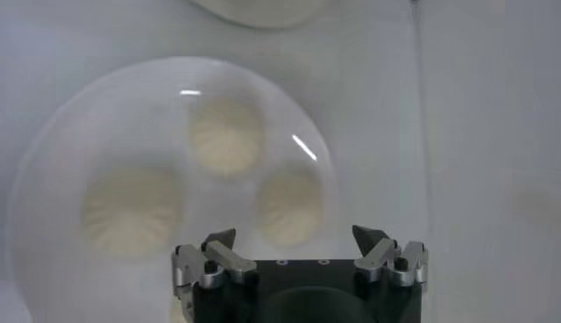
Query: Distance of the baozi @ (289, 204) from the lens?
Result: 0.342 m
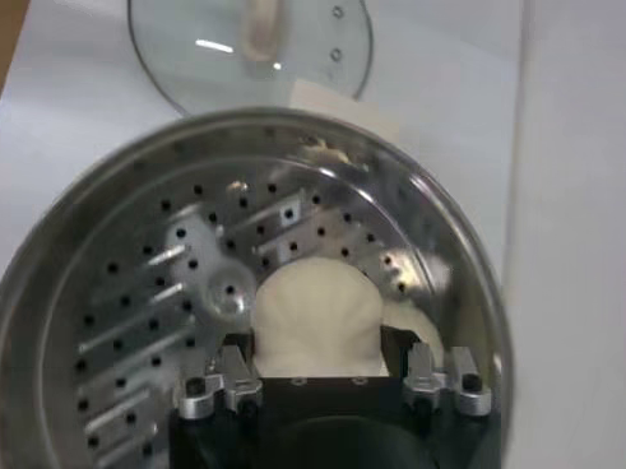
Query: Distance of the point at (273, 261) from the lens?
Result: 0.307 m
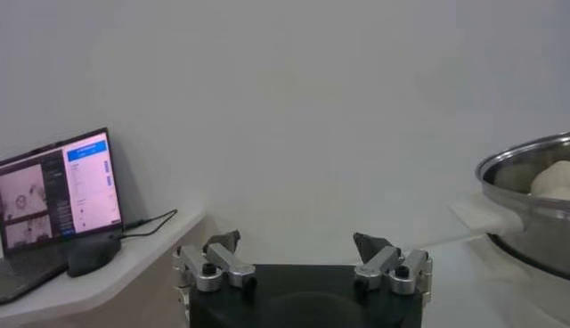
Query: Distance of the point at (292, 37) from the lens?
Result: 0.612 m
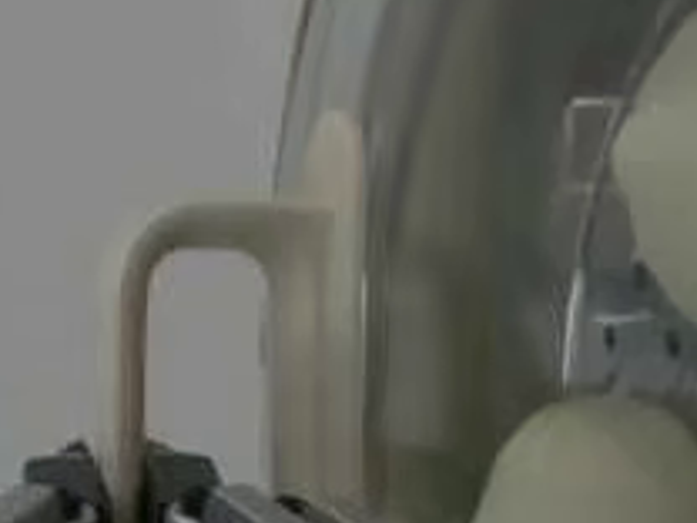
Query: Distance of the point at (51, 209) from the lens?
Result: 0.493 m
